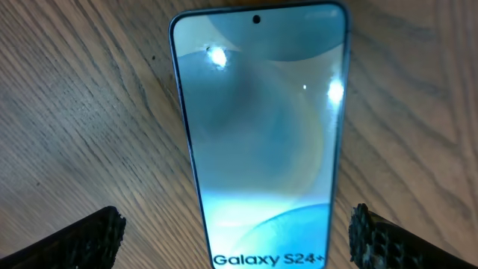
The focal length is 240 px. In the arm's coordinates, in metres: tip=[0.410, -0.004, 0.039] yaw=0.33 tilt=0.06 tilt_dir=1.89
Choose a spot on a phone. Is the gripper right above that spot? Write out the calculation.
Phone: at (261, 134)
Going straight down, the gripper lands at: (238, 173)
Offset right in the picture ≈ 0.012 m
Offset up in the picture ≈ 0.022 m
Picture right, in the arm's axes = (cos(yaw), sin(yaw)) = (cos(0.33), sin(0.33)) = (0.946, 0.324)
Picture up, in the arm's axes = (-sin(yaw), cos(yaw)) = (-0.324, 0.946)
Move = offset right · picture right + offset up · picture up = 0.012 · (0.946, 0.324) + 0.022 · (-0.324, 0.946) = (0.004, 0.025) m
Target = tip + move = (0.410, -0.004) + (0.004, 0.025) = (0.414, 0.021) m
Distance to move = √(0.004² + 0.025²) = 0.025 m
Lined up (within 0.02 m)? 0.025 ≥ 0.02, so no
